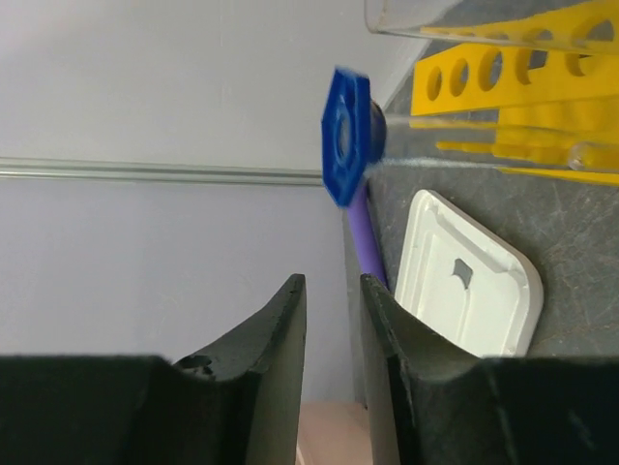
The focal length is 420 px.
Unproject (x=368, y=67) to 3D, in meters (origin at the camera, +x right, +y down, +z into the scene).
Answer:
(0.082, -0.225, 0.565)

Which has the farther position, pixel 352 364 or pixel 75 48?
pixel 352 364

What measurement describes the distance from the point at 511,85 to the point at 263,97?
1.592 feet

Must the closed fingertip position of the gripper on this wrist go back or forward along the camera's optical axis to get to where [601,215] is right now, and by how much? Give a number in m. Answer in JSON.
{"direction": "forward", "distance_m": 0.096}

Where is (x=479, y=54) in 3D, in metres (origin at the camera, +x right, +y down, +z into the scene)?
(0.093, -0.097, 0.222)

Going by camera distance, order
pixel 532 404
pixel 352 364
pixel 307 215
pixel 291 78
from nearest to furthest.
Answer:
pixel 532 404 → pixel 291 78 → pixel 352 364 → pixel 307 215

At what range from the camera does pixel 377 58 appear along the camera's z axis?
54.7 centimetres

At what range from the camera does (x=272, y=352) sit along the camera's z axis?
0.08 metres

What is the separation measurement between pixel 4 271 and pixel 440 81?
83.2 centimetres

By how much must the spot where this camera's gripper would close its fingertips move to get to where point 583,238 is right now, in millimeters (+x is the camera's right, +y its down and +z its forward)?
(170, -13, 109)

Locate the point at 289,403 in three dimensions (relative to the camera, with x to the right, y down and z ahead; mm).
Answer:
(-4, 41, 99)

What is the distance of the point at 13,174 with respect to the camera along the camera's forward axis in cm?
82.4

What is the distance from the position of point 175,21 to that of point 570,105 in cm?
42.2

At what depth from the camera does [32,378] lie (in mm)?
34

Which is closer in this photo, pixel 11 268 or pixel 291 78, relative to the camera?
pixel 291 78

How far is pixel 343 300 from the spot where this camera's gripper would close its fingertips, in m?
0.75

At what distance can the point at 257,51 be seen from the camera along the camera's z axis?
1.751 feet

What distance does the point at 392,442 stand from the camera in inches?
2.72

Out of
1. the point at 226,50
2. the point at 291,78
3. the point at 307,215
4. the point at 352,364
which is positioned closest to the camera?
the point at 226,50

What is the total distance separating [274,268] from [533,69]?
72.7cm

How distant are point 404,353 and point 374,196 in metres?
0.59

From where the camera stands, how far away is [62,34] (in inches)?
19.94

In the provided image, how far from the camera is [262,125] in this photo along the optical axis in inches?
28.15

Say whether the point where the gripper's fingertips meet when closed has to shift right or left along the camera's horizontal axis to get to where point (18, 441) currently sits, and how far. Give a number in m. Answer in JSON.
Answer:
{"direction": "left", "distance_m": 0.030}

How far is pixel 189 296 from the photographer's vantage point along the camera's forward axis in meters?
0.83

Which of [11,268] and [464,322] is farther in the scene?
[11,268]

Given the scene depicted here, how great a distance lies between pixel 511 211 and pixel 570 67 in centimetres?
18.6
